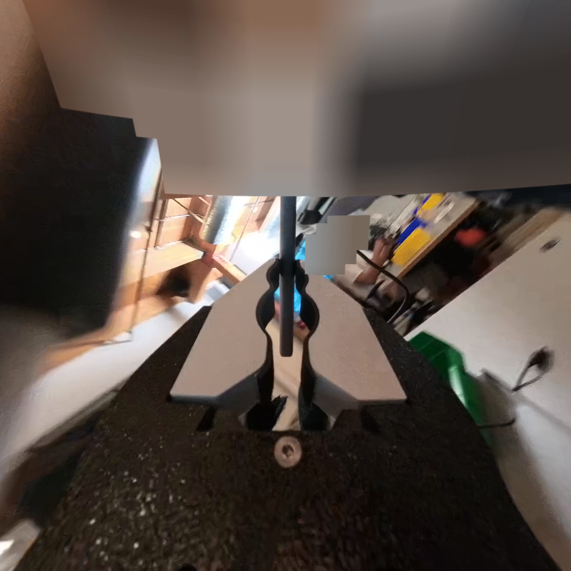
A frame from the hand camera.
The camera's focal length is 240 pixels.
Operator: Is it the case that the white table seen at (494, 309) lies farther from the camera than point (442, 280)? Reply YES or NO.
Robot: NO
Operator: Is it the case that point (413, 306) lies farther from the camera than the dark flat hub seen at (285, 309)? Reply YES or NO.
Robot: YES
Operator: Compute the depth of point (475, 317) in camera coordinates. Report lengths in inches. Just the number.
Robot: 21.6
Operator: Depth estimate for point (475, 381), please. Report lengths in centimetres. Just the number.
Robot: 41.9
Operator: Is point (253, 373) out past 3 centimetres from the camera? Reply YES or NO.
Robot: YES
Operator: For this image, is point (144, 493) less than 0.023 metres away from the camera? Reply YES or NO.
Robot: NO
